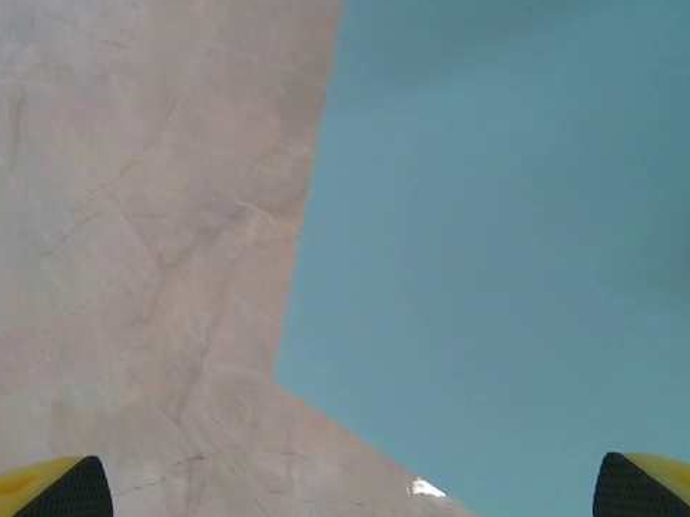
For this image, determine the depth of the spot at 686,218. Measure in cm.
11.3
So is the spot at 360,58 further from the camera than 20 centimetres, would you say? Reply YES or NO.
NO
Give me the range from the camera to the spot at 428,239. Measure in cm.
14.8
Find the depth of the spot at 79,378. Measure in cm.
27.7
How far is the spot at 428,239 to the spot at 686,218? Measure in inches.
2.3
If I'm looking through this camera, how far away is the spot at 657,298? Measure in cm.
11.9
